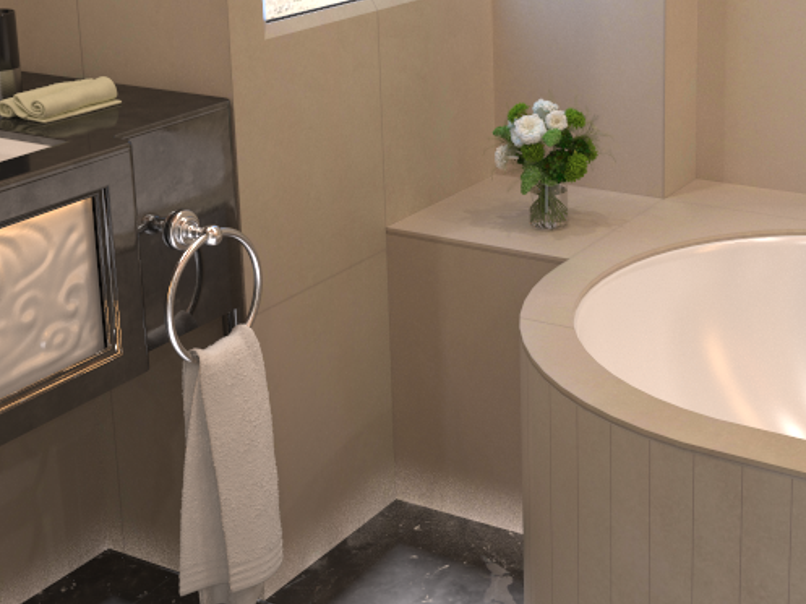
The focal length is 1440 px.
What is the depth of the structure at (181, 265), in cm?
210.6
